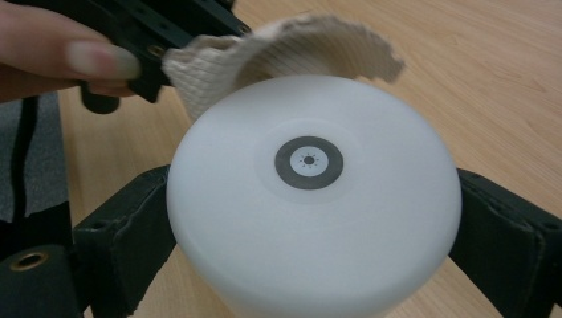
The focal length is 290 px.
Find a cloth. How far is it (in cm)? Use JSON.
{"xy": [239, 62], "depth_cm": 10.2}
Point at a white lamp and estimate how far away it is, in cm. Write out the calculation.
Pixel: (314, 190)
Edges: (168, 196), (460, 196)
Span in the image = 460 - 168 = 292 px
Real span ≈ 7.1 cm
Distance = focal length × real span / span in the image = 290 × 7.1 / 292 = 7.1 cm
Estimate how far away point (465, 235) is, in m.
0.07
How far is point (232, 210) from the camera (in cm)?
6.7
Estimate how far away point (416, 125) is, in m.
0.08
